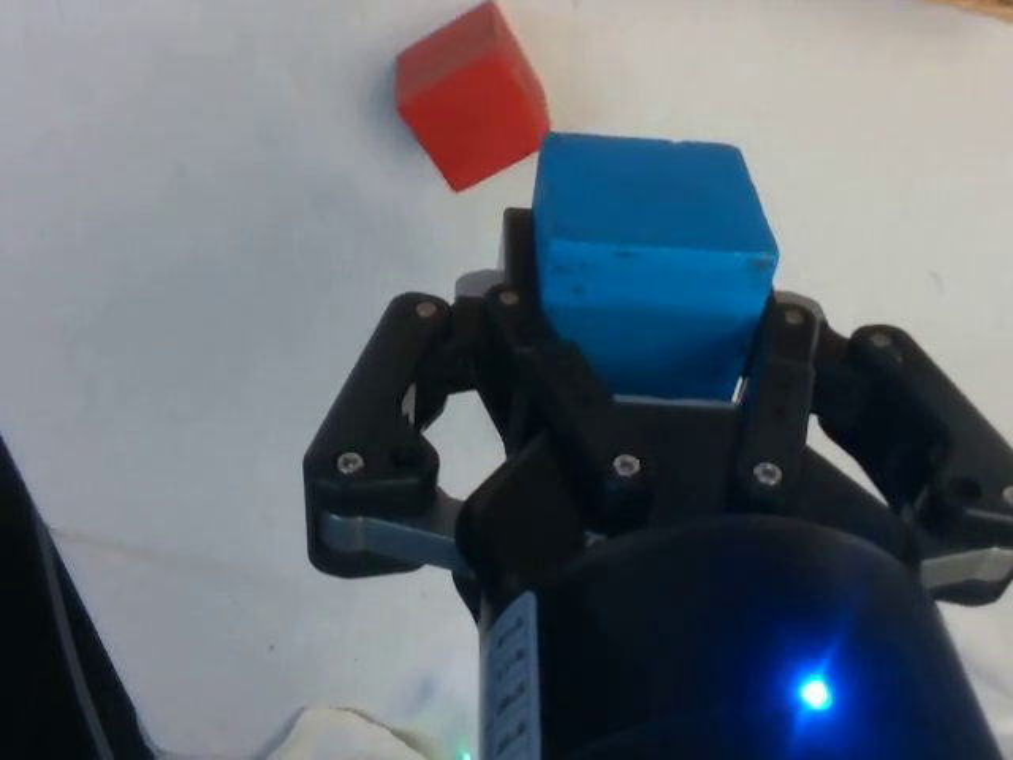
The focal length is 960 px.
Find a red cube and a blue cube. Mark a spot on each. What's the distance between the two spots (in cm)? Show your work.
Red cube: pixel (469, 87), depth ≈ 39.3 cm
Blue cube: pixel (656, 249), depth ≈ 17.3 cm
Difference across the image ≈ 10.8 cm
Depth difference = 39.3 − 17.3 = 22.0 cm
Straight-line distance = √(difference across the image² + depth difference²) = √(10.8² + 22.0²) = 24.5 cm
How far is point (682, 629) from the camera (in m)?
0.109
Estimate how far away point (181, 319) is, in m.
0.523
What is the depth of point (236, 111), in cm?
44.5
